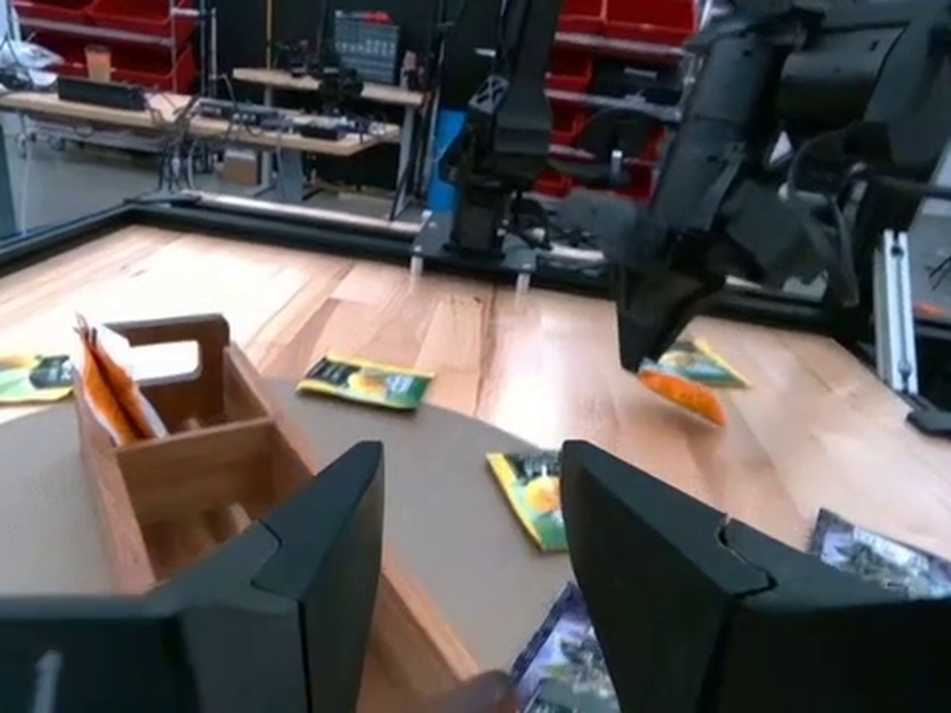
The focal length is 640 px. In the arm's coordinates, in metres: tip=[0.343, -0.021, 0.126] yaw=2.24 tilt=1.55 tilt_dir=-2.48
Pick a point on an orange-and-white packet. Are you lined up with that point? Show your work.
Orange-and-white packet: at (123, 412)
Spot straight below the gripper: below the picture
Gap right in the picture ≈ -0.120 m
Gap up in the picture ≈ 0.141 m
Picture right, in the arm's axes = (cos(yaw), sin(yaw)) = (cos(2.24), sin(2.24)) = (-0.620, 0.784)
Picture up, in the arm's axes = (-sin(yaw), cos(yaw)) = (-0.784, -0.620)
Move = gap right × picture right + gap up × picture up = -0.120 × (-0.620, 0.784) + 0.141 × (-0.784, -0.620) = (-0.036, -0.181) m
New position = tip + move = (0.343, -0.021) + (-0.036, -0.181) = (0.307, -0.202) m
Length of the move = √((-0.036)² + (-0.181)²) = 0.185 m
Lined up (within 0.02 m)? 0.185 ≥ 0.02, so no
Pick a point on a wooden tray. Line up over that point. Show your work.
Wooden tray: at (185, 486)
Spot straight below the gripper: below the picture
Gap right in the picture ≈ -0.091 m
Gap up in the picture ≈ 0.129 m
Picture right, in the arm's axes = (cos(yaw), sin(yaw)) = (cos(2.24), sin(2.24)) = (-0.620, 0.784)
Picture up, in the arm's axes = (-sin(yaw), cos(yaw)) = (-0.784, -0.620)
Move = gap right × picture right + gap up × picture up = -0.091 × (-0.620, 0.784) + 0.129 × (-0.784, -0.620) = (-0.045, -0.151) m
New position = tip + move = (0.343, -0.021) + (-0.045, -0.151) = (0.298, -0.172) m
Length of the move = √((-0.045)² + (-0.151)²) = 0.158 m
Lined up already (within 0.02 m)? 0.158 ≥ 0.02, so no
